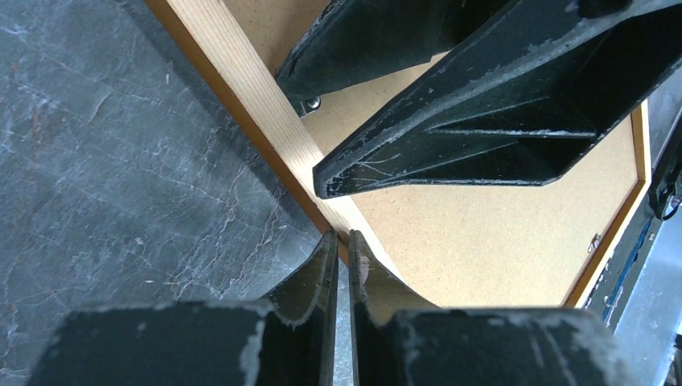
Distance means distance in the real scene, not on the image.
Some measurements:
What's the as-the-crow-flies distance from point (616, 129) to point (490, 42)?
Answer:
Approx. 34.0 cm
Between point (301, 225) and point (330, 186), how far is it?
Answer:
Approx. 6.1 cm
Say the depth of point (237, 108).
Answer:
Approx. 12.2 cm
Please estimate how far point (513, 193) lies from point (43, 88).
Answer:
Approx. 24.8 cm
